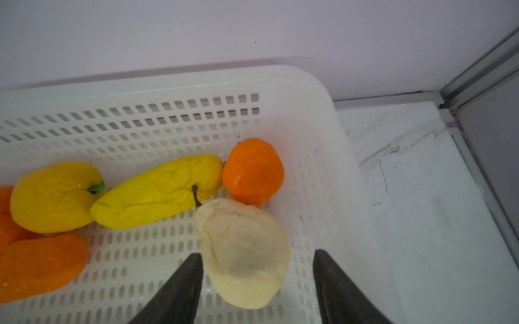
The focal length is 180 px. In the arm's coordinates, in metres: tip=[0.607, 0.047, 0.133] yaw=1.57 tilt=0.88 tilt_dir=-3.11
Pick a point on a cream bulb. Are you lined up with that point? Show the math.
Cream bulb: at (243, 253)
Spot straight below the gripper: (255, 255)
Offset right in the image ≈ -0.009 m
Offset up in the image ≈ 0.002 m
Image right, in the arm's axes = (cos(yaw), sin(yaw)) = (cos(1.57), sin(1.57)) = (0.001, 1.000)
Image up, in the arm's axes = (-sin(yaw), cos(yaw)) = (-1.000, 0.001)
Move = offset right × image right + offset up × image up = -0.009 × (0.001, 1.000) + 0.002 × (-1.000, 0.001) = (-0.002, -0.009) m
New position = tip + move = (0.607, 0.047) + (-0.002, -0.009) = (0.605, 0.038) m
Distance to move = √((-0.002)² + (-0.009)²) = 0.009 m
Lined up (within 0.02 m)? 0.009 < 0.02, so yes
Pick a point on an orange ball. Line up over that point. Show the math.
Orange ball: at (253, 170)
Spot straight below the gripper: (255, 255)
Offset right in the image ≈ -0.003 m
Offset up in the image ≈ 0.063 m
Image right, in the arm's axes = (cos(yaw), sin(yaw)) = (cos(1.57), sin(1.57)) = (0.001, 1.000)
Image up, in the arm's axes = (-sin(yaw), cos(yaw)) = (-1.000, 0.001)
Move = offset right × image right + offset up × image up = -0.003 × (0.001, 1.000) + 0.063 × (-1.000, 0.001) = (-0.063, -0.003) m
New position = tip + move = (0.607, 0.047) + (-0.063, -0.003) = (0.544, 0.044) m
Distance to move = √((-0.063)² + (-0.003)²) = 0.063 m
Lined up before moving (within 0.02 m)? 0.063 ≥ 0.02, so no
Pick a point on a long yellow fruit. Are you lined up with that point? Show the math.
Long yellow fruit: at (157, 193)
Spot straight below the gripper: (255, 255)
Offset right in the image ≈ -0.088 m
Offset up in the image ≈ 0.046 m
Image right, in the arm's axes = (cos(yaw), sin(yaw)) = (cos(1.57), sin(1.57)) = (0.001, 1.000)
Image up, in the arm's axes = (-sin(yaw), cos(yaw)) = (-1.000, 0.001)
Move = offset right × image right + offset up × image up = -0.088 × (0.001, 1.000) + 0.046 × (-1.000, 0.001) = (-0.046, -0.088) m
New position = tip + move = (0.607, 0.047) + (-0.046, -0.088) = (0.561, -0.041) m
Distance to move = √((-0.046)² + (-0.088)²) = 0.099 m
Lined up (within 0.02 m)? 0.099 ≥ 0.02, so no
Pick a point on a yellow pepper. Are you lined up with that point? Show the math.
Yellow pepper: at (53, 196)
Spot straight below the gripper: (255, 255)
Offset right in the image ≈ -0.169 m
Offset up in the image ≈ 0.042 m
Image right, in the arm's axes = (cos(yaw), sin(yaw)) = (cos(1.57), sin(1.57)) = (0.001, 1.000)
Image up, in the arm's axes = (-sin(yaw), cos(yaw)) = (-1.000, 0.001)
Move = offset right × image right + offset up × image up = -0.169 × (0.001, 1.000) + 0.042 × (-1.000, 0.001) = (-0.042, -0.169) m
New position = tip + move = (0.607, 0.047) + (-0.042, -0.169) = (0.565, -0.122) m
Distance to move = √((-0.042)² + (-0.169)²) = 0.174 m
Lined up (within 0.02 m)? 0.174 ≥ 0.02, so no
